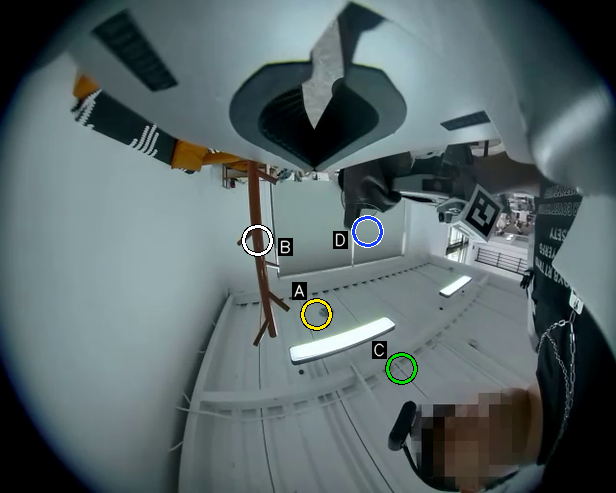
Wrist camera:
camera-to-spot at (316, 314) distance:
2.28 m
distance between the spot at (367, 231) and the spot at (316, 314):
2.15 m
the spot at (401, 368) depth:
1.14 m
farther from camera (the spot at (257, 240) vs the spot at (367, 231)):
The spot at (367, 231)
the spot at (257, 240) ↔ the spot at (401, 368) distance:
1.94 m
